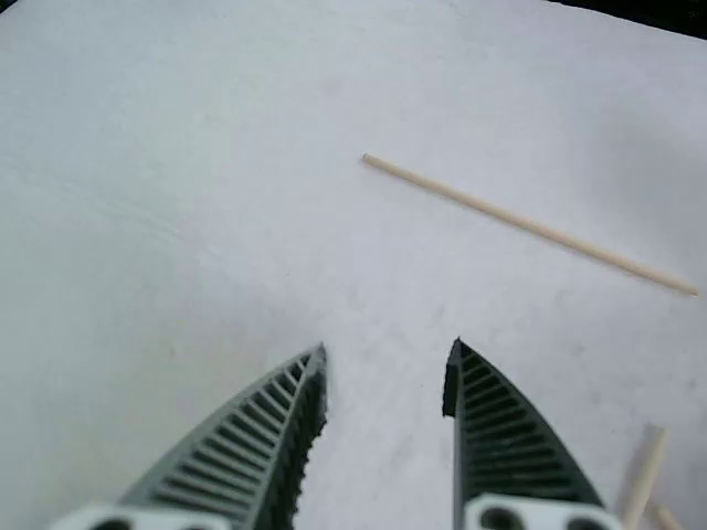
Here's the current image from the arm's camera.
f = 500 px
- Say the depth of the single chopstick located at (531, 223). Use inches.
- 10.4 in
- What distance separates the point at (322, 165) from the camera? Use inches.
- 11.6 in
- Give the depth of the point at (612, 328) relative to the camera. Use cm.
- 23.3 cm
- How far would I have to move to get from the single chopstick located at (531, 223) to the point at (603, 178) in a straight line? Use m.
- 0.053 m
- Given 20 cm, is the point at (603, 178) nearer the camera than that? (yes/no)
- no
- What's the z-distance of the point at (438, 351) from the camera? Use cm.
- 23.2 cm
